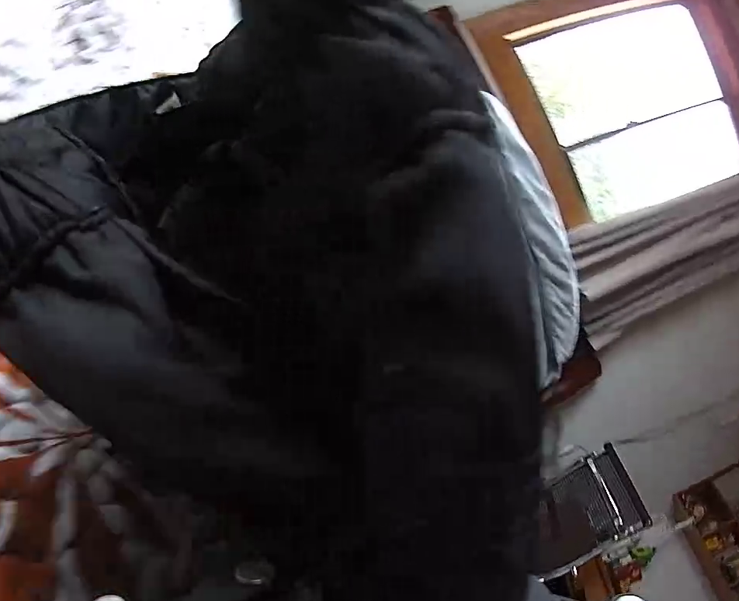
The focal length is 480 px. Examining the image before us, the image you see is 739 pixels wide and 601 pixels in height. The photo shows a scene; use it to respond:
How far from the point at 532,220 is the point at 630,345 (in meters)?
1.497

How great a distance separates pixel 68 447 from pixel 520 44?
230.6 centimetres

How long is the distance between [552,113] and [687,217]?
2.597 ft

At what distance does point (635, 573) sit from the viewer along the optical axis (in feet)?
7.113

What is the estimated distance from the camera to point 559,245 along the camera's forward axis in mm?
1096

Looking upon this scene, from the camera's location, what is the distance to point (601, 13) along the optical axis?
5.917ft

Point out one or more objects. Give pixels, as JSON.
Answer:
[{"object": "bunched black cloth", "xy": [304, 290]}]

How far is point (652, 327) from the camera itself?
2.108 meters

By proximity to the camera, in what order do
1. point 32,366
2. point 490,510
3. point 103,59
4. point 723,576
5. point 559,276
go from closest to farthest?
point 490,510, point 32,366, point 103,59, point 559,276, point 723,576

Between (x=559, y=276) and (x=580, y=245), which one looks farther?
(x=580, y=245)

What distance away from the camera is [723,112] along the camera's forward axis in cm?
187.4

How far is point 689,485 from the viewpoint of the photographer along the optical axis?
7.680 feet

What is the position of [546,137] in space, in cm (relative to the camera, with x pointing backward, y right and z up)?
(-191.2, 76.8, 73.6)

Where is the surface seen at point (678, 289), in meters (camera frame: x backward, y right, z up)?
(-1.917, 1.457, 0.100)

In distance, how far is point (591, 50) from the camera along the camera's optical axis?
1.902 m

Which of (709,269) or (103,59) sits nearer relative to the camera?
(103,59)

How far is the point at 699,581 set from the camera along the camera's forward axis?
1.882m
